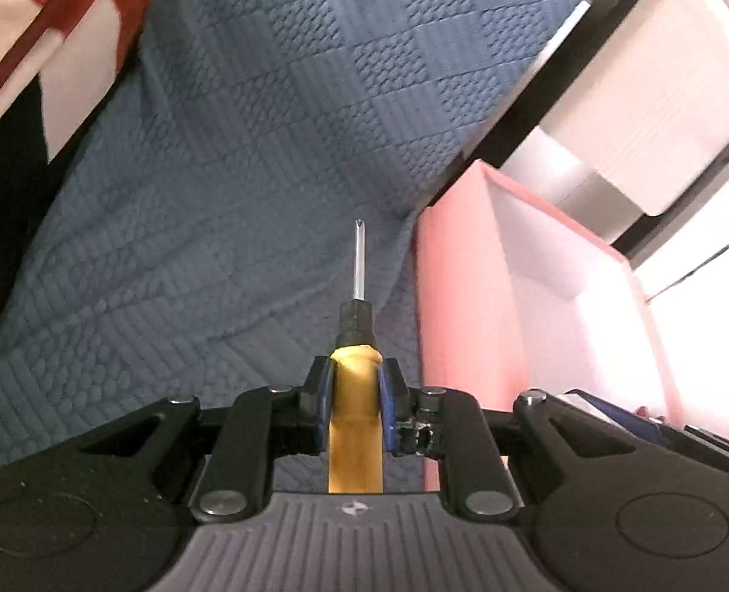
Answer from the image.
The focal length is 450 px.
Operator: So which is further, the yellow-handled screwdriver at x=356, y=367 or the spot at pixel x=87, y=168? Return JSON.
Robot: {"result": "spot at pixel x=87, y=168"}
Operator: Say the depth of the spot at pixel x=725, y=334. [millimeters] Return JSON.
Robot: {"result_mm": 510}
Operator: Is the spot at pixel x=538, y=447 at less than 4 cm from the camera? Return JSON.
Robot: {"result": false}
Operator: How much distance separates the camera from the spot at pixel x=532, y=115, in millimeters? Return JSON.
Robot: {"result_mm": 452}
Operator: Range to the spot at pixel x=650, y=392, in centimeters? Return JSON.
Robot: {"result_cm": 50.2}
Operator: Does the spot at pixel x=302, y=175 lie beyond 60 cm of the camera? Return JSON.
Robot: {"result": false}
